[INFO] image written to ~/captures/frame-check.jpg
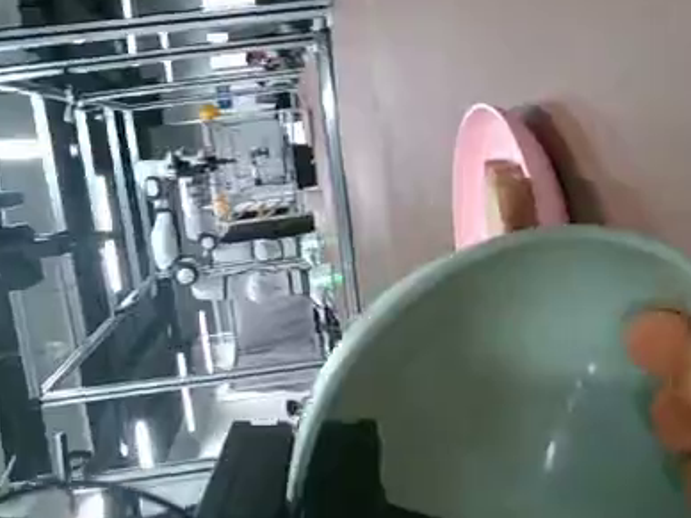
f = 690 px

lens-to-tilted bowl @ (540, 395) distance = 0.18m
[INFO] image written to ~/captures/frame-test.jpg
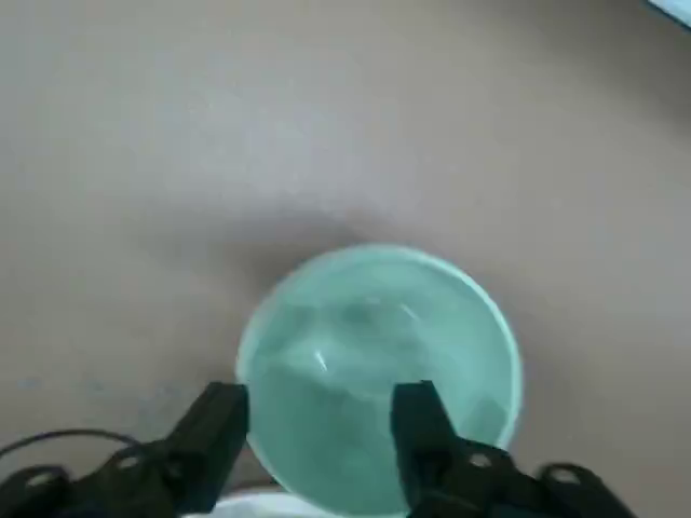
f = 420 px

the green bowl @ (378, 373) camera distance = 0.22m
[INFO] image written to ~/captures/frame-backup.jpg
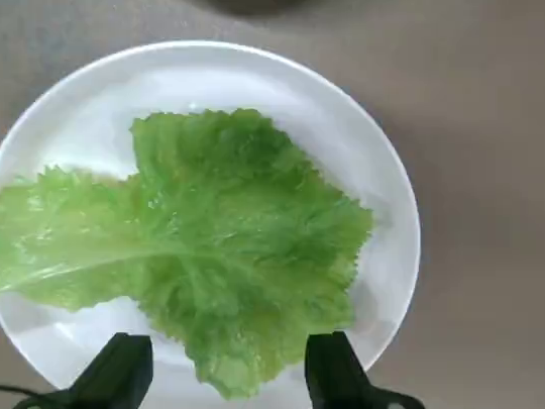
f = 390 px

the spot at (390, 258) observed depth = 0.17m
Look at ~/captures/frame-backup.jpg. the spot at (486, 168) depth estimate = 0.18m
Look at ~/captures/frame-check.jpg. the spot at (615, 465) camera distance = 0.17m
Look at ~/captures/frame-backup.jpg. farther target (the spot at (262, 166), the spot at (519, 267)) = the spot at (519, 267)
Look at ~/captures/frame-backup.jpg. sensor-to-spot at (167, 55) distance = 0.14m
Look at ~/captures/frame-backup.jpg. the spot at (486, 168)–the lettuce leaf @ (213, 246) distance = 0.13m
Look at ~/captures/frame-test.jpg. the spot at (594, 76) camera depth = 0.22m
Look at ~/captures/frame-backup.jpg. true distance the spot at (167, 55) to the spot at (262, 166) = 0.05m
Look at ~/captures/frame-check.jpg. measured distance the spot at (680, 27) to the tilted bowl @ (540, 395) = 0.17m
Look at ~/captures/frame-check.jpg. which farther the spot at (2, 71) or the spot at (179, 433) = the spot at (179, 433)
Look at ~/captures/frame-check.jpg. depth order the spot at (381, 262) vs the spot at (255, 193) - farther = the spot at (255, 193)
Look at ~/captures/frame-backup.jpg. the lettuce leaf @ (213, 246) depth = 0.16m
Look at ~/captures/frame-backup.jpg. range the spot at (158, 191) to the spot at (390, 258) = 0.10m
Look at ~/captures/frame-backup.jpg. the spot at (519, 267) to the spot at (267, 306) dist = 0.13m
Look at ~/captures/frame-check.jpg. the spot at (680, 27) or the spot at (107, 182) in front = the spot at (680, 27)
